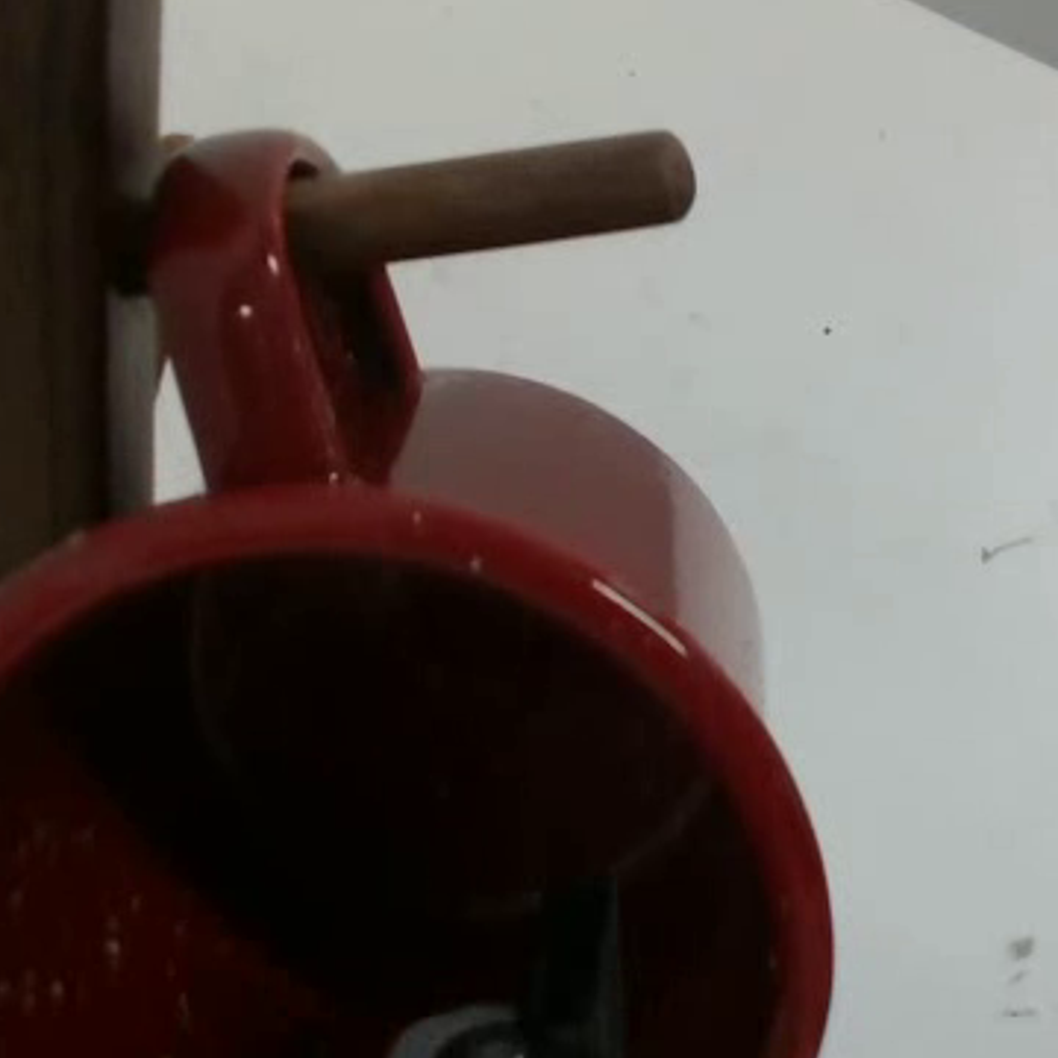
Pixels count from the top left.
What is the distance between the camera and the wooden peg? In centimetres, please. 17.7
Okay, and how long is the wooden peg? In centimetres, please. 4.2
